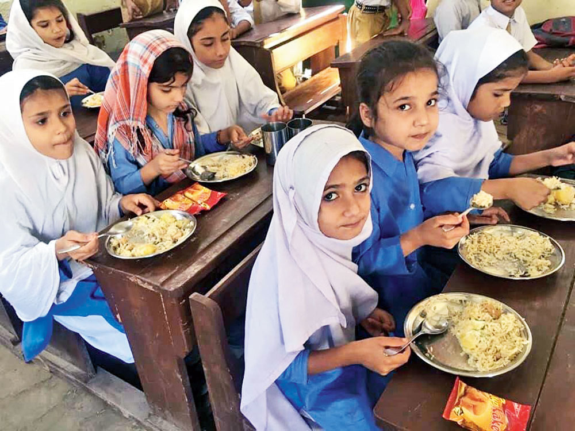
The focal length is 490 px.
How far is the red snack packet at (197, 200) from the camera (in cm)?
175.4
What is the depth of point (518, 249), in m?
1.297
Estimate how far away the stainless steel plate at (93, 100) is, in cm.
292.0
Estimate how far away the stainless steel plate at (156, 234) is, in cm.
159.4
